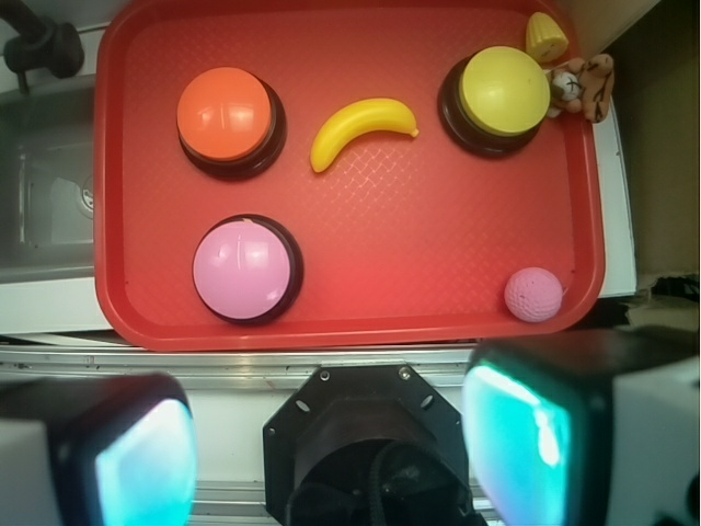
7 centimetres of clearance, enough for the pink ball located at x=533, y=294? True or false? true
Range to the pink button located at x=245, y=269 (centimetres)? From the viewpoint of this photo, the pink button located at x=245, y=269 is 25.3 centimetres away.
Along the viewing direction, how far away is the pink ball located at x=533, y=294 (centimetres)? The pink ball located at x=533, y=294 lies at roughly 25.7 centimetres from the camera.
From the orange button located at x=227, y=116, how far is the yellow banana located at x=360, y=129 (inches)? The estimated distance from the yellow banana located at x=360, y=129 to the orange button located at x=227, y=116 is 4.0 inches.
